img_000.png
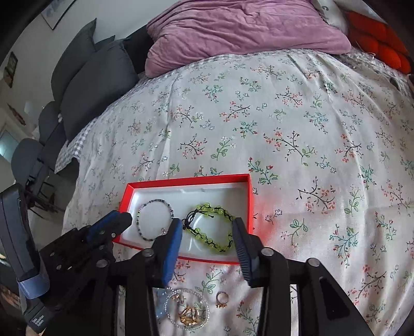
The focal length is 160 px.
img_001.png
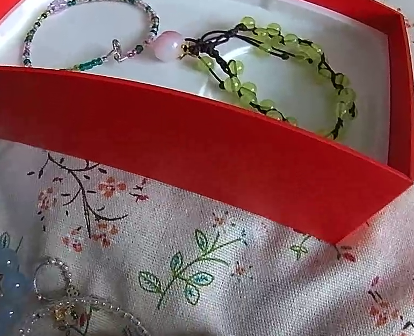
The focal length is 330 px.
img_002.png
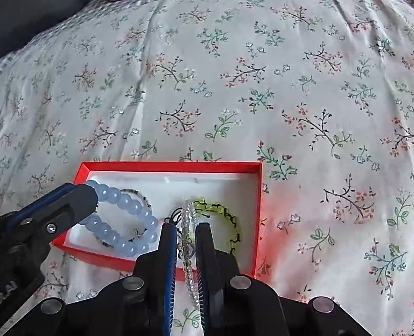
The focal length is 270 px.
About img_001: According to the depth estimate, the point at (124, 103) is 9.4 cm from the camera.
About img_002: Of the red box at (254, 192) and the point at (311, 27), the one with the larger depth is the point at (311, 27).
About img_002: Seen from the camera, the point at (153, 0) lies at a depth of 46.0 cm.
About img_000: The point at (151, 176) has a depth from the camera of 28.5 cm.
